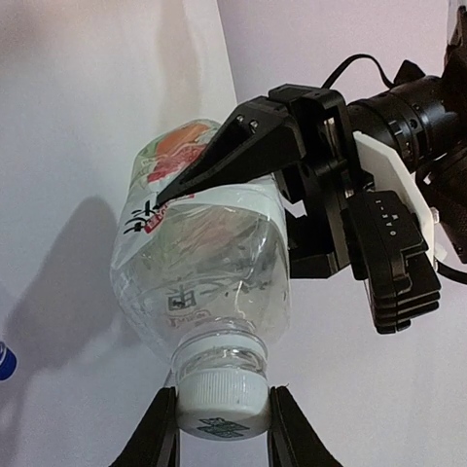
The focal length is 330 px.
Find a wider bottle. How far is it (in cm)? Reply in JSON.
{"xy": [200, 262], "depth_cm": 12.1}
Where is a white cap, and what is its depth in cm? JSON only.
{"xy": [222, 406], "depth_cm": 7.8}
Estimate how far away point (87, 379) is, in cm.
38.5
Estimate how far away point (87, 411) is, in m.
0.385
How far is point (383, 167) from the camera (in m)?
0.134
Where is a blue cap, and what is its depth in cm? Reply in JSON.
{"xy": [6, 369], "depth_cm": 22.6}
